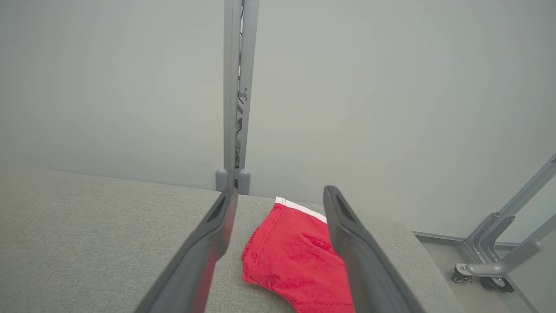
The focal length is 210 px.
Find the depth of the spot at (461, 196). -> 0.721 meters.
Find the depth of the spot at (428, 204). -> 0.751 meters.
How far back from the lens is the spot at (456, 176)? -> 0.675 meters.
